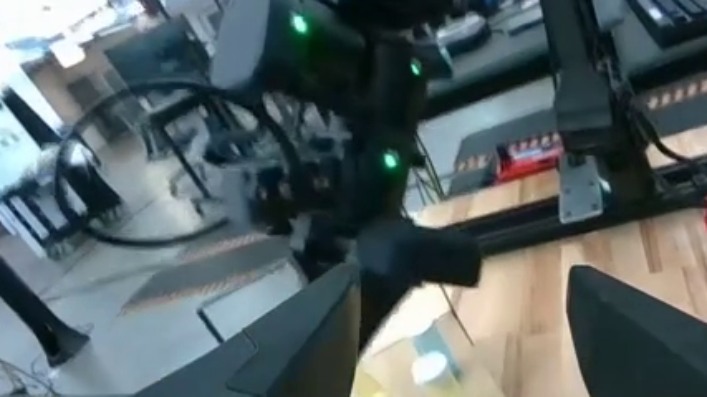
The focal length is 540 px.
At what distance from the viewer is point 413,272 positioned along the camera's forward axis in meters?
0.259

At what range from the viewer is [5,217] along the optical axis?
16.370ft

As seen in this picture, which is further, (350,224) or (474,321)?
(474,321)

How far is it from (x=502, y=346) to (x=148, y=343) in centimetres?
286.8

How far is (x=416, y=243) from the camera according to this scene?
0.854ft

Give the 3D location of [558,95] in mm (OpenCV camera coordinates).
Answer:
(214, -108, 536)

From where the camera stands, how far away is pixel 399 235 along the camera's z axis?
10.28 inches

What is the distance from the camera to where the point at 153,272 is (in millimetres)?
3892

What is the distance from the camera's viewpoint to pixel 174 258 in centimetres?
392.1

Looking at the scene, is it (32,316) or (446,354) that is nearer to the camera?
(446,354)

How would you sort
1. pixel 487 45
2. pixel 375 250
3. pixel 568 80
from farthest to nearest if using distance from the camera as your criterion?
pixel 487 45, pixel 568 80, pixel 375 250

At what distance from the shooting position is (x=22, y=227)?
5.057 metres

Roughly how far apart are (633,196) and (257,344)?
1.925 feet

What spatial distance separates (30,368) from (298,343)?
3890mm

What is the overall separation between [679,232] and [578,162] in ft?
0.602

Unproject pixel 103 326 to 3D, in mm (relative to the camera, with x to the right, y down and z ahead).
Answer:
(-1530, 794, 3514)

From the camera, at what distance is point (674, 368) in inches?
2.55

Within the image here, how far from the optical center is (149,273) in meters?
3.926

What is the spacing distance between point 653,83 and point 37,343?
3.770 metres

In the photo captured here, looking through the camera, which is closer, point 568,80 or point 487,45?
point 568,80

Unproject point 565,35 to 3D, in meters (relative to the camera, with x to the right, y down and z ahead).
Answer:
(0.209, -0.161, 0.504)

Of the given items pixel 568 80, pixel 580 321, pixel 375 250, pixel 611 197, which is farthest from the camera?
pixel 611 197

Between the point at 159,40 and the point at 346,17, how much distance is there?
4021mm
